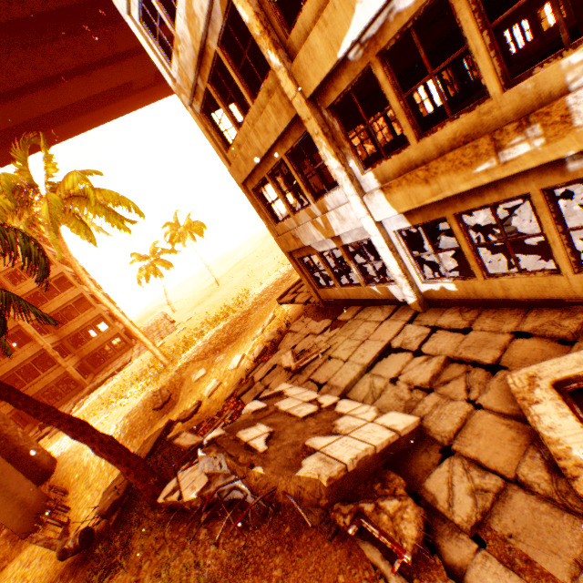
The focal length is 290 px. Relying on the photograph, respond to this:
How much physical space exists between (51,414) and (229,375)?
7.72 m

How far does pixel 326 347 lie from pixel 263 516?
15.2 feet

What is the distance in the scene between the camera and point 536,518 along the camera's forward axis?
10.3 ft

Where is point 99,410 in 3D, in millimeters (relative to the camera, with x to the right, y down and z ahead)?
(-13187, 8175, 20047)

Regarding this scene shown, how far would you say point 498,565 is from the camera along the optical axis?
298cm

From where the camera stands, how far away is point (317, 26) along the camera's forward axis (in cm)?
502

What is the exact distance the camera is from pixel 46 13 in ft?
44.6

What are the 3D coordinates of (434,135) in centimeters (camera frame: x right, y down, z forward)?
(238, -261, 486)

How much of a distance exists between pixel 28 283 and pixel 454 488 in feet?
136

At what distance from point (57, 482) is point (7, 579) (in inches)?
179

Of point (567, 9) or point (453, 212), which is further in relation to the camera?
point (567, 9)

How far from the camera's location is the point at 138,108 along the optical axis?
73.6 feet

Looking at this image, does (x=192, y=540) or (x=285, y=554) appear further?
(x=192, y=540)

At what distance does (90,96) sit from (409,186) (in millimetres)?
21996

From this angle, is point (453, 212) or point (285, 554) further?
point (453, 212)

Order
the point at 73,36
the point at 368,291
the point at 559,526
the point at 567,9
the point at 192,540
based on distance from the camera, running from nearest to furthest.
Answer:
the point at 559,526 → the point at 192,540 → the point at 368,291 → the point at 73,36 → the point at 567,9

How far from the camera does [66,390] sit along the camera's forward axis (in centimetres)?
3672

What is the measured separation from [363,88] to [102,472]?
20.1 metres

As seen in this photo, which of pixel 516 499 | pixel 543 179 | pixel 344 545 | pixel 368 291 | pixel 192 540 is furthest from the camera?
pixel 368 291

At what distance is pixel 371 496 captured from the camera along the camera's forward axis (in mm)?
3965

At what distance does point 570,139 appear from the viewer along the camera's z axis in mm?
3600

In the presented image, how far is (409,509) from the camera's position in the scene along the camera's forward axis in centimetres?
363

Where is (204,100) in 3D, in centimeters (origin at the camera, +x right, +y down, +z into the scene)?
(-278, -610, 932)
